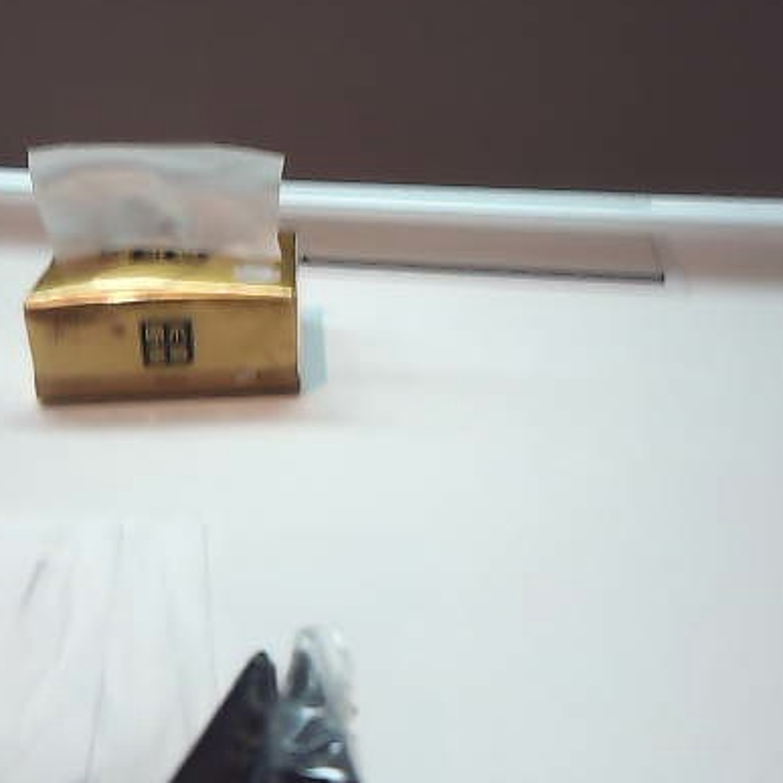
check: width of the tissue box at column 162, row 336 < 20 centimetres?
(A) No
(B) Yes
B
